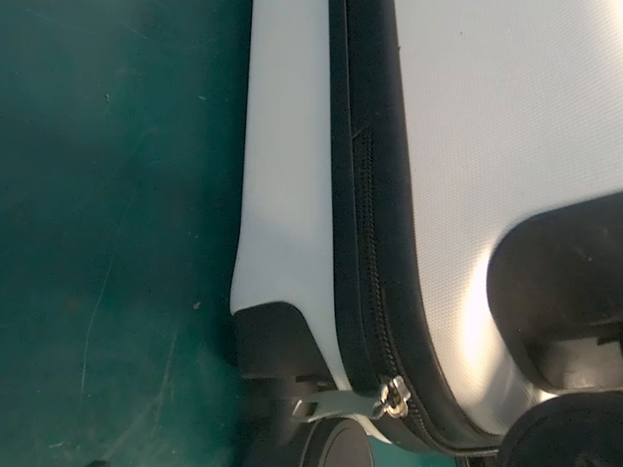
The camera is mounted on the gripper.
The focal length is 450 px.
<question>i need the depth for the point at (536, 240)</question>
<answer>12.8cm.</answer>
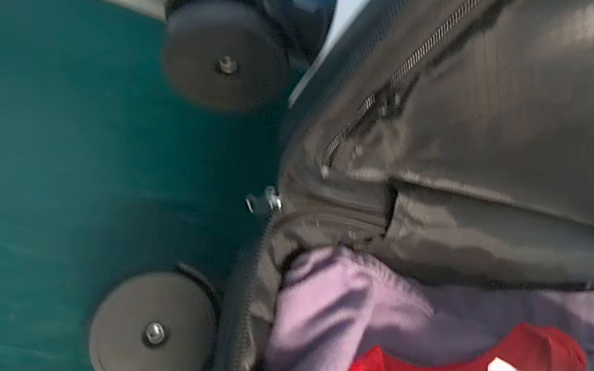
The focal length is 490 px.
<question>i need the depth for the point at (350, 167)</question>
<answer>24.3cm.</answer>
